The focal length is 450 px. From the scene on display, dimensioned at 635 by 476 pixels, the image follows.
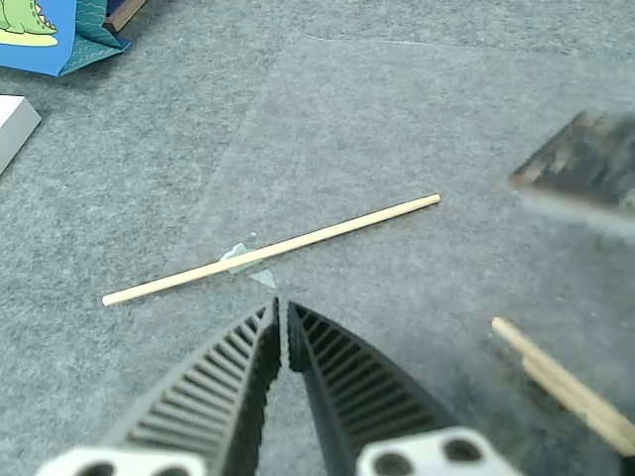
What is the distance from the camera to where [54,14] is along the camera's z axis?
12.74 inches

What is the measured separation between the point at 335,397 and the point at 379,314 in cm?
13.1

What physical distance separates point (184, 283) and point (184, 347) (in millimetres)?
37

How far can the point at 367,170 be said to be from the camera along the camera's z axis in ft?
0.900

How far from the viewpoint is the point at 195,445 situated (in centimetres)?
8.1

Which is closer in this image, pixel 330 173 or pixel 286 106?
pixel 330 173

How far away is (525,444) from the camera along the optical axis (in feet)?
0.605

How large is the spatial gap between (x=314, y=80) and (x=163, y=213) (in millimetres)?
146

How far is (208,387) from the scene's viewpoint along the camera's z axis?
0.316 feet

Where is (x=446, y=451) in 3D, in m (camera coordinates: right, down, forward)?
(0.022, 0.036, 0.076)

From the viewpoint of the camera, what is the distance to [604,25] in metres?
0.330

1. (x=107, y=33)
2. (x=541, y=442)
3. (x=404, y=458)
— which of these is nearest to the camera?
(x=404, y=458)

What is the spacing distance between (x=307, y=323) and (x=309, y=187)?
6.17 inches

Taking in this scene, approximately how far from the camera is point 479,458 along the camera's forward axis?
74 mm

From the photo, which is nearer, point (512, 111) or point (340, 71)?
point (512, 111)

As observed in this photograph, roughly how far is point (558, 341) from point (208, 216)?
0.639 feet

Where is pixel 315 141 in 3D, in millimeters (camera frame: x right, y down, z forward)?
(0, -63, 292)

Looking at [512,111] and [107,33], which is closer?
[512,111]

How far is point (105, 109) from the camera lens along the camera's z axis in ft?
1.092

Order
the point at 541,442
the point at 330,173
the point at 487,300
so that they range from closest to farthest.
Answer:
the point at 541,442 → the point at 487,300 → the point at 330,173

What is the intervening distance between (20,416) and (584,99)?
14.42 inches

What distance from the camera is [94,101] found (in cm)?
33.9

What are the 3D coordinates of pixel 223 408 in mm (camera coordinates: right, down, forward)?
(-18, 34, 91)
